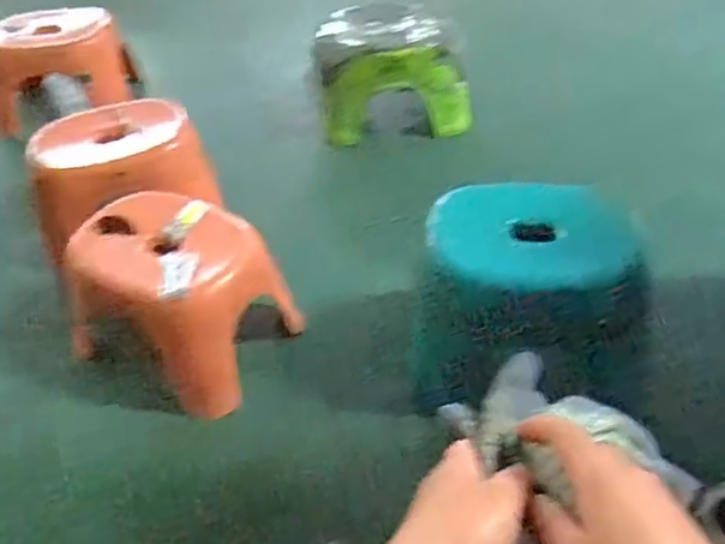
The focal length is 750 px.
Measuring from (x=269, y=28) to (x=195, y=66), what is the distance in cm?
31.1

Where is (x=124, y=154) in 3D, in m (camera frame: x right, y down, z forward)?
(-0.381, -0.188, 1.177)

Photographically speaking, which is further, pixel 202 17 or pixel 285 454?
pixel 202 17

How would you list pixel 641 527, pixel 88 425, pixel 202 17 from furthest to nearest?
pixel 202 17 > pixel 88 425 > pixel 641 527

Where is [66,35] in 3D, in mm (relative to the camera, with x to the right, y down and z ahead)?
(-626, -500, 1545)

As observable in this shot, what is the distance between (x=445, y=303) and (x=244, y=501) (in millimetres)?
412

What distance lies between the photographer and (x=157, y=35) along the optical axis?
259.8cm

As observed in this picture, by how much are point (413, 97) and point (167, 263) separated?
68.0cm

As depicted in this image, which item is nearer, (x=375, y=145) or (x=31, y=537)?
(x=31, y=537)

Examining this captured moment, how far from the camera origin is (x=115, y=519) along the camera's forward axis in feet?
3.398

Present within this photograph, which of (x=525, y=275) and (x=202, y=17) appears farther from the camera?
(x=202, y=17)

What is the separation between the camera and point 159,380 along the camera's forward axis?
3.341 feet

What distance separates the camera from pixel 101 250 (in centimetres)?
101.9

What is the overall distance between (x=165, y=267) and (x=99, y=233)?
0.142 m

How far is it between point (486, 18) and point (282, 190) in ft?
3.099

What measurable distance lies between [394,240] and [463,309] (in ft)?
2.132

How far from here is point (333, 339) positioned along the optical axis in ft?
5.735

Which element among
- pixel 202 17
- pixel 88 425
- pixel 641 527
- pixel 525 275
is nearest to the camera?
pixel 641 527

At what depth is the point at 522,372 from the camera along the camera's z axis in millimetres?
496

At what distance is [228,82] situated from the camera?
8.662ft

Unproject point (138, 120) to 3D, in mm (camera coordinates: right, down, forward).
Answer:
(-390, -263, 1283)

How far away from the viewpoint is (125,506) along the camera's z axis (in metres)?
1.046

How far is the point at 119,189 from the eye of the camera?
1184mm
